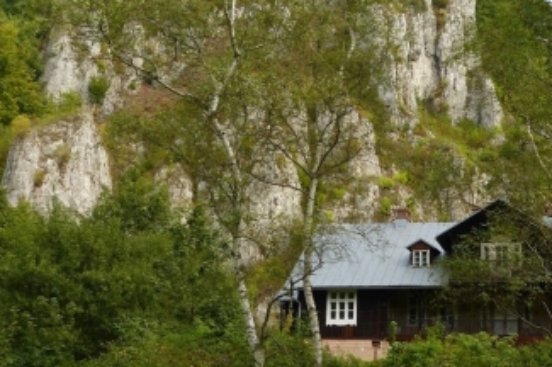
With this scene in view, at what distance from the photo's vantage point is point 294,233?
16301 mm

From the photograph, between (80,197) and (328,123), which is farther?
(80,197)

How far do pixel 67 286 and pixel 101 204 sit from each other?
35.7 ft

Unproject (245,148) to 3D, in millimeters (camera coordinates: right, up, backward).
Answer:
(-627, 723, -18139)

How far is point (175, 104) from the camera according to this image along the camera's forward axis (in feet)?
60.7

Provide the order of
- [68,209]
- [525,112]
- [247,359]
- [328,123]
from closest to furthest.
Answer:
[525,112] → [328,123] → [247,359] → [68,209]

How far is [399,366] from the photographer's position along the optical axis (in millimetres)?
25972

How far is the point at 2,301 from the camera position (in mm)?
25838

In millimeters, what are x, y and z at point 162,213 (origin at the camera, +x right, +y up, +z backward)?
(-4608, -1202, -35889)

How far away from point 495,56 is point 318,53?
4582 mm

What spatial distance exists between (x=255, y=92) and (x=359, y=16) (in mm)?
3189

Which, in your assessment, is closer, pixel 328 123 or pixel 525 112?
pixel 525 112

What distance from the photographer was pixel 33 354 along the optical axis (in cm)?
2404

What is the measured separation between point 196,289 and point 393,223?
1320 cm

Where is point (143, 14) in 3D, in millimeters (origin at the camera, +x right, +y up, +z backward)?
(-2544, 3258, -16929)

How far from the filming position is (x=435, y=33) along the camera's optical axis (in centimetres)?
7173

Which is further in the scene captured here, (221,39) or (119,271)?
(119,271)

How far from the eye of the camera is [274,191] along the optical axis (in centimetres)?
4815

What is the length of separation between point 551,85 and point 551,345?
16.5 metres

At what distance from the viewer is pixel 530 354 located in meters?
28.0

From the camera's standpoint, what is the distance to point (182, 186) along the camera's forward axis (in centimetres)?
4773

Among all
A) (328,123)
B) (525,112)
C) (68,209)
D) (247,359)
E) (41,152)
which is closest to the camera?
(525,112)

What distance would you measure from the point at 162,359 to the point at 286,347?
339cm
